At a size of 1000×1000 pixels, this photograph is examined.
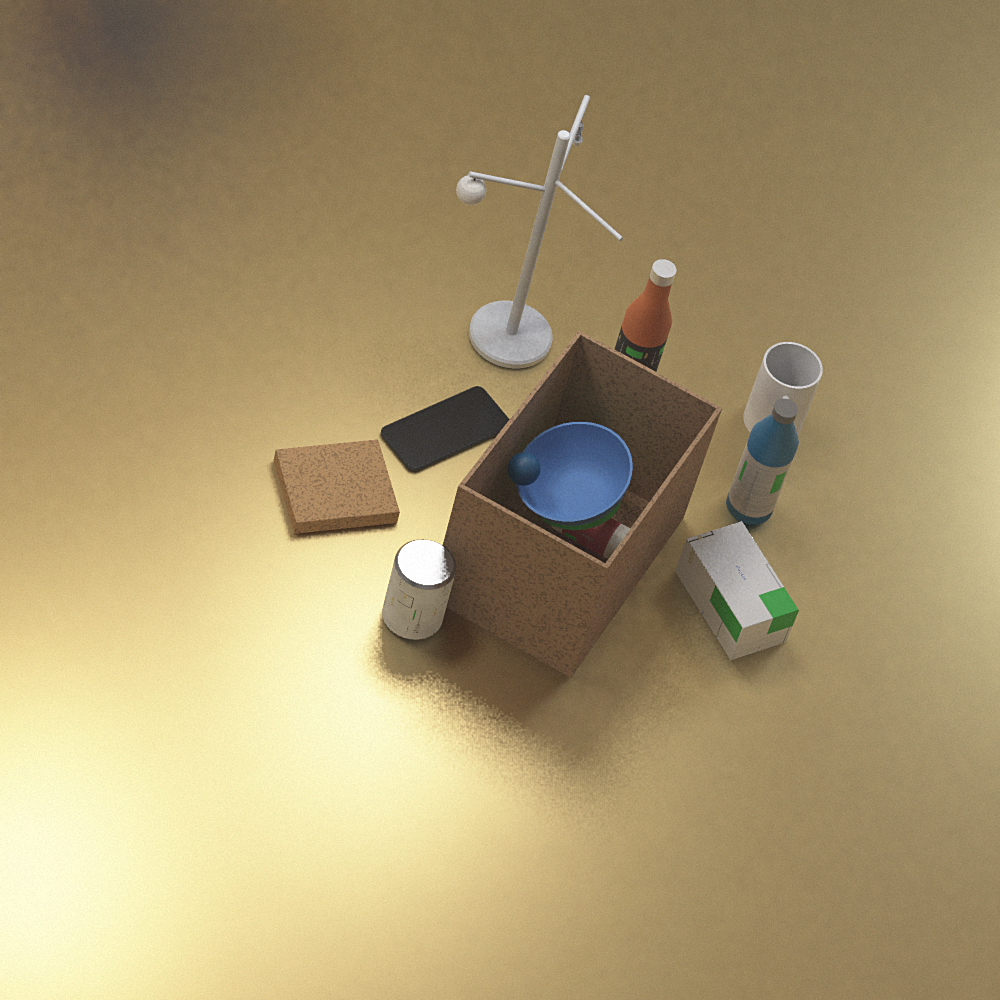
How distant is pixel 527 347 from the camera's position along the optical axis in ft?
14.207

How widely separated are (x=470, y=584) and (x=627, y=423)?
0.303 m

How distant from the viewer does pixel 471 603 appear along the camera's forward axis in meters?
4.038

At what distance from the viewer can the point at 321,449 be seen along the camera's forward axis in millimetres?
4156

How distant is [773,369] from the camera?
4315 mm

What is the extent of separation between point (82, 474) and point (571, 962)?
2.833 feet

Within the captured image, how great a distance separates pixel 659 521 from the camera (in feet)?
13.280

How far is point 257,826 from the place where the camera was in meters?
3.831

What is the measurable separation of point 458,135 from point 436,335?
14.35 inches

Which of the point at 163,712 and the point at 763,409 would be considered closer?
the point at 163,712

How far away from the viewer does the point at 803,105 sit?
4.717 meters

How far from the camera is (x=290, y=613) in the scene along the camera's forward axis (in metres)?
4.023

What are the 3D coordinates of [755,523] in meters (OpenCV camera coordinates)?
(0.321, 0.030, 4.231)

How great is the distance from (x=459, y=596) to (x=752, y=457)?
1.348 ft

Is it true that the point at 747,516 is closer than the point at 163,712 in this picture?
No

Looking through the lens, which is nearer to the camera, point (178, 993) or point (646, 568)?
point (178, 993)

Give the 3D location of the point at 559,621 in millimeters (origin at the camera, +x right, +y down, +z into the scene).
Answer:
(70, 144, 3975)
